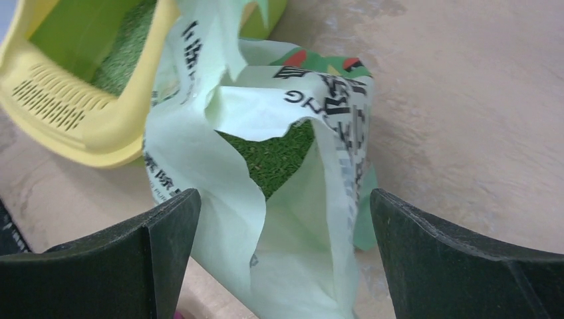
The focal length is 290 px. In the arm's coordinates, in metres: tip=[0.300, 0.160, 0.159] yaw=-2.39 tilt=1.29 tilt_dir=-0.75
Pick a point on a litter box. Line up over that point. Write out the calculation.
Litter box: pixel (83, 121)
Going straight down, the gripper lands at: (320, 235)
Gap right in the picture ≈ -0.211 m
Gap up in the picture ≈ 0.098 m
Picture right, in the arm's axes = (cos(yaw), sin(yaw)) = (cos(-2.39), sin(-2.39)) = (-0.731, -0.683)
Picture up, in the arm's axes = (-sin(yaw), cos(yaw)) = (0.683, -0.731)
Move = gap right × picture right + gap up × picture up = -0.211 × (-0.731, -0.683) + 0.098 × (0.683, -0.731) = (0.221, 0.072) m
New position = tip + move = (0.300, 0.160) + (0.221, 0.072) = (0.521, 0.232) m
Distance to move = √(0.221² + 0.072²) = 0.232 m
Lined up already (within 0.02 m)? 0.232 ≥ 0.02, so no
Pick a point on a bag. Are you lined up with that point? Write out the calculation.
Bag: pixel (245, 89)
Going straight down, the gripper lands at: (320, 235)
Gap right in the picture ≈ -0.002 m
Gap up in the picture ≈ 0.028 m
Picture right, in the arm's axes = (cos(yaw), sin(yaw)) = (cos(-2.39), sin(-2.39)) = (-0.731, -0.683)
Picture up, in the arm's axes = (-sin(yaw), cos(yaw)) = (0.683, -0.731)
Move = gap right × picture right + gap up × picture up = -0.002 × (-0.731, -0.683) + 0.028 × (0.683, -0.731) = (0.021, -0.019) m
New position = tip + move = (0.300, 0.160) + (0.021, -0.019) = (0.321, 0.141) m
Distance to move = √(0.021² + (-0.019)²) = 0.028 m
Lined up (within 0.02 m)? 0.028 ≥ 0.02, so no
